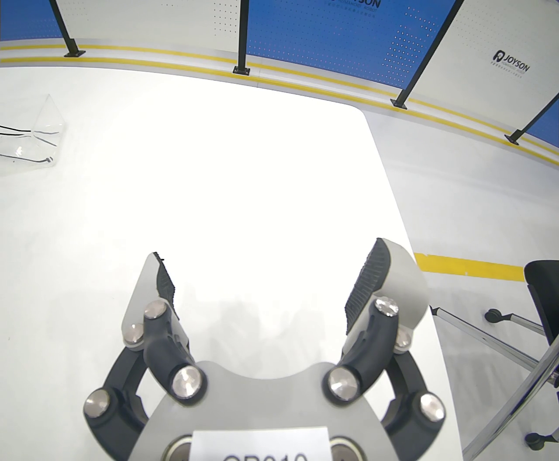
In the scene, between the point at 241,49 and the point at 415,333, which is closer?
the point at 415,333

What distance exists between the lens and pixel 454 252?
1107mm

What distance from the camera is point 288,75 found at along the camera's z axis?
156.9 cm

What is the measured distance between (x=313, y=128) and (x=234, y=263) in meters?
0.272

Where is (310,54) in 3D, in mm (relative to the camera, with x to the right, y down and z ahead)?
(275, -1242, 1468)

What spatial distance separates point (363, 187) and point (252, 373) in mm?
255

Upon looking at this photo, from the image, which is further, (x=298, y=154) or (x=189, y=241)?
(x=298, y=154)

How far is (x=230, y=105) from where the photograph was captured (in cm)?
36.4

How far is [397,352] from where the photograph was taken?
0.076 metres

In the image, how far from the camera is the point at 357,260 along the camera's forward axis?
22.8 cm

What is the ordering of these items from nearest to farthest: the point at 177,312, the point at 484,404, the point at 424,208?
the point at 177,312, the point at 484,404, the point at 424,208

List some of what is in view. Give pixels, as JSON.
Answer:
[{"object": "clear plastic pouch", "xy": [50, 118]}]

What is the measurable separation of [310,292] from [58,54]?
7.298 ft

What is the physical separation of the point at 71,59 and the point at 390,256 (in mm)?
2191

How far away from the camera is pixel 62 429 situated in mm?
124

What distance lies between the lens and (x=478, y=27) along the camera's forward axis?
1420 mm

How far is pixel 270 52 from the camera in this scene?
55.99 inches

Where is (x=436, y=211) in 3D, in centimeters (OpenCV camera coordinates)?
(100.2, -8.4, 124.8)
